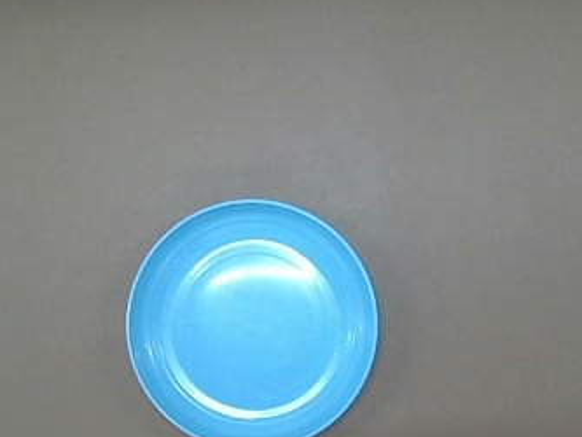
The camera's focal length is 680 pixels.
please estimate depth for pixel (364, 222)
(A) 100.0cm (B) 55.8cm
(B)
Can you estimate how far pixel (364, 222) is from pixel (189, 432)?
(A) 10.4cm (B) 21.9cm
(B)
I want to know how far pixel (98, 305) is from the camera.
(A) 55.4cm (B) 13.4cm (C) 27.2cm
(A)
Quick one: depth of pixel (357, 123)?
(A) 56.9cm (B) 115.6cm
(A)
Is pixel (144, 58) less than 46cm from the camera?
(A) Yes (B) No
(B)
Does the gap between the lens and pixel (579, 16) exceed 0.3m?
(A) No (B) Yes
(B)
